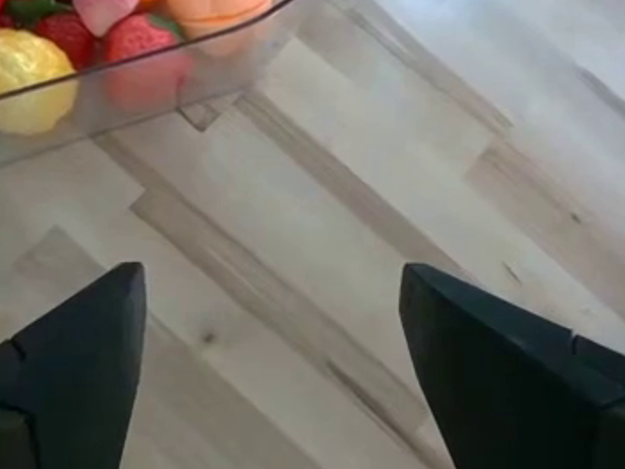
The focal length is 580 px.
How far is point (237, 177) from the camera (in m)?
0.312
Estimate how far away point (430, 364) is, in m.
0.095
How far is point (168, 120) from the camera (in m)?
0.315
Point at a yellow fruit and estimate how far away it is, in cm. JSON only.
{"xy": [9, 59], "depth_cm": 25.4}
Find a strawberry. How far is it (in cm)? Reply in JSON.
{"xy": [61, 29], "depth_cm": 28.4}
